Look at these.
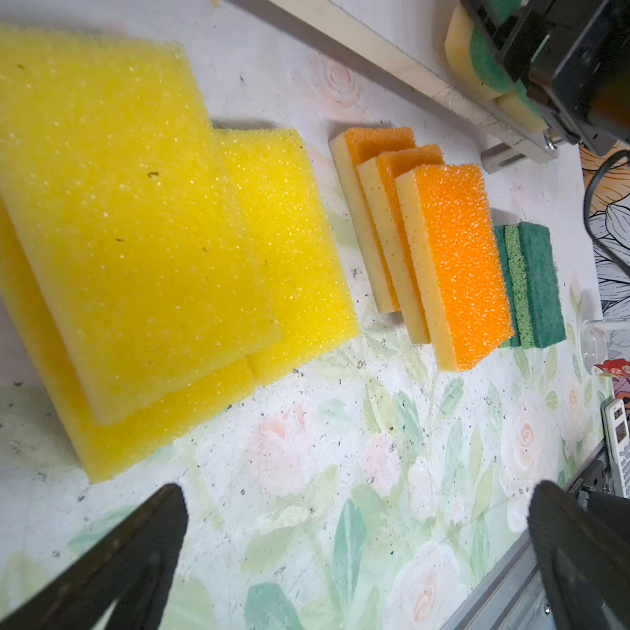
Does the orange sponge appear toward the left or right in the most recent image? right
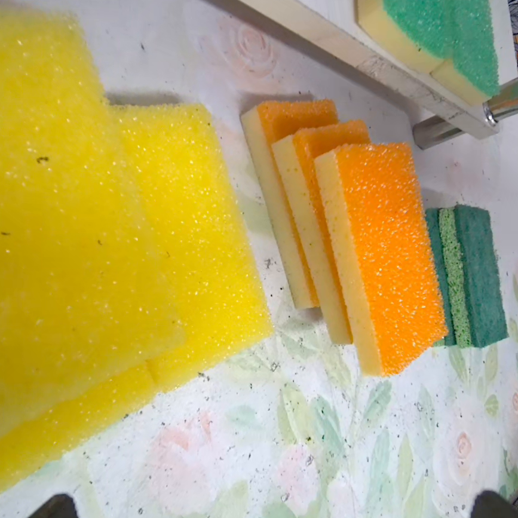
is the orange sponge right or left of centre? right
